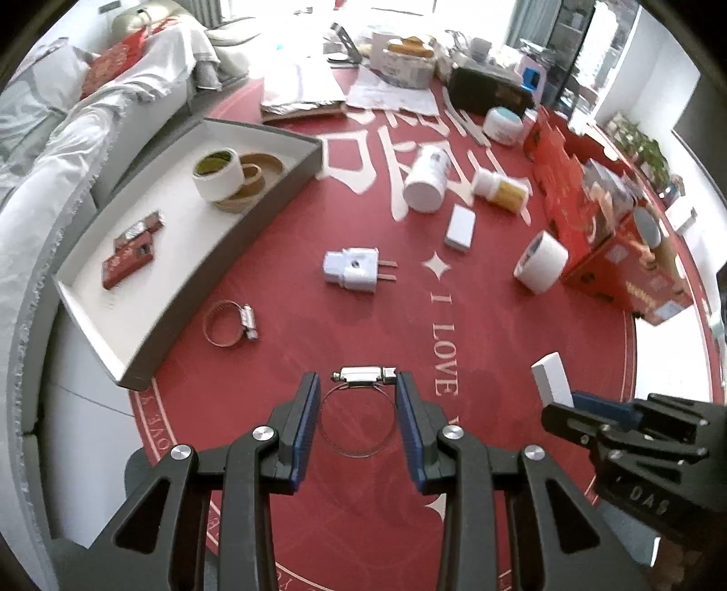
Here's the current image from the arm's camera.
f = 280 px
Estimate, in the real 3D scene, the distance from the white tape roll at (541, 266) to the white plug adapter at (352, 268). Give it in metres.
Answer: 0.158 metres
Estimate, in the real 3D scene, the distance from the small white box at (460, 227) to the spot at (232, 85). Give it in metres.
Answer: 1.989 metres
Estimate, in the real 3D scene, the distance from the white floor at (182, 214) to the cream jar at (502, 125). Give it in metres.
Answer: 0.448 metres
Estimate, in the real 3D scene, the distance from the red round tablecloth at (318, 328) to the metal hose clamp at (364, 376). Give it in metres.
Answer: 0.090 metres
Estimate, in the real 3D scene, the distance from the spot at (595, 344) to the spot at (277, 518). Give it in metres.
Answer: 0.334 metres
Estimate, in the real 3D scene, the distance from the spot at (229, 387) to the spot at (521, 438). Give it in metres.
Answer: 0.228 metres
